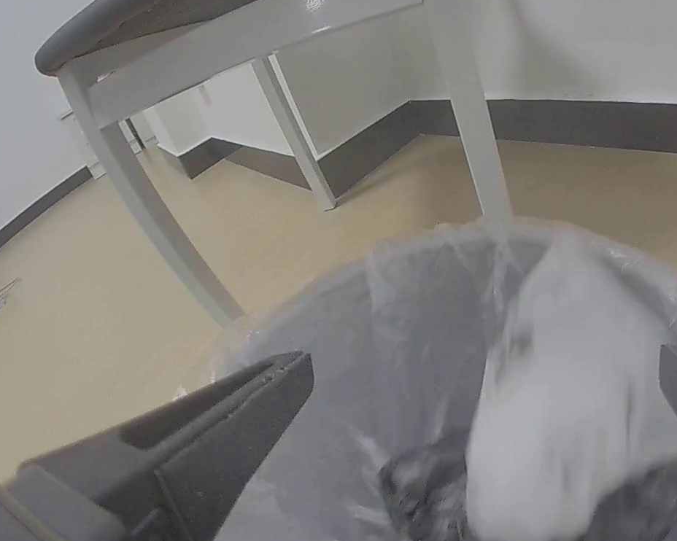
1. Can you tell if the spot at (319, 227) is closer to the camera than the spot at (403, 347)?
no
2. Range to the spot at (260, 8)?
0.220 m
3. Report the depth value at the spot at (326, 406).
0.207 m
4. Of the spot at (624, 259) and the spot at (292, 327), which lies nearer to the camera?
the spot at (624, 259)
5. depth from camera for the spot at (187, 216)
1.193 m
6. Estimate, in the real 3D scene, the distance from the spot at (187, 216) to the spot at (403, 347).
1.130 m
